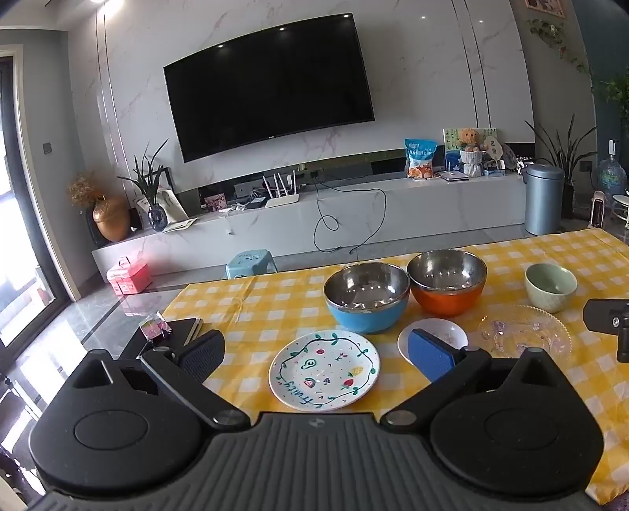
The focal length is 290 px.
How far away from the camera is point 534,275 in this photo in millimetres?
398

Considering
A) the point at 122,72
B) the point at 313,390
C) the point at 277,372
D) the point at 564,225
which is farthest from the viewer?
the point at 122,72

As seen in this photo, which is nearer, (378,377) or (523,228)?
(378,377)

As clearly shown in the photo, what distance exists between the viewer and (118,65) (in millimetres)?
1462

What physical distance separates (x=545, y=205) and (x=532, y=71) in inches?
41.28

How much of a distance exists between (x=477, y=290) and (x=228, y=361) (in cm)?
39.3

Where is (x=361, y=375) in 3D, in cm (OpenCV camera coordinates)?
(5.9, 14.6, 35.7)

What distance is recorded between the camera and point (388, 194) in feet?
5.153

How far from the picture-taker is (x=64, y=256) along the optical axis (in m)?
1.757

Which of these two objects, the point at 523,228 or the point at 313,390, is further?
the point at 523,228

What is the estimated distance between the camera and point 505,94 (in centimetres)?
142.1

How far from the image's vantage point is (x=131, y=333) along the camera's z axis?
132.7 centimetres

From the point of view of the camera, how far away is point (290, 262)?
1.687 metres

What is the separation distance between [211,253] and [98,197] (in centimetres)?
114.7

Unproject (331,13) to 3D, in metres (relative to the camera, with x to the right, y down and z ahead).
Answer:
(0.101, -1.522, 1.314)

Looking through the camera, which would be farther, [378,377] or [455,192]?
[455,192]

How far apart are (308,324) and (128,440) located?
44.7 centimetres

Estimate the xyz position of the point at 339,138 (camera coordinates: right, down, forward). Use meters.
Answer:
(0.145, -0.767, 1.694)

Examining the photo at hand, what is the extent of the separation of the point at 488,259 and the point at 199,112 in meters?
1.758

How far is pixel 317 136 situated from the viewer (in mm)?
1700

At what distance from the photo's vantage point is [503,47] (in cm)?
126.1

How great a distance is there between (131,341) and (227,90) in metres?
1.579

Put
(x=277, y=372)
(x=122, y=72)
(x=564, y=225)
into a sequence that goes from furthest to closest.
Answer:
(x=122, y=72)
(x=564, y=225)
(x=277, y=372)
